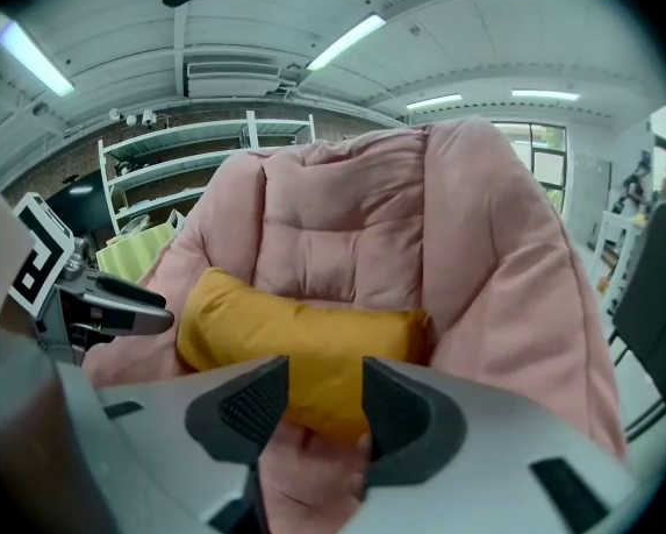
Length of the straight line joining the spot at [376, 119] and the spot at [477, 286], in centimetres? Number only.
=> 501.0
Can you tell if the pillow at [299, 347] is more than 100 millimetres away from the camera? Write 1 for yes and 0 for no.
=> 1
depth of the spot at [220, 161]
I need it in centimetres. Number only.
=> 205.4
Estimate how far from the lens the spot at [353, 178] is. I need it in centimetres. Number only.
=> 30.0
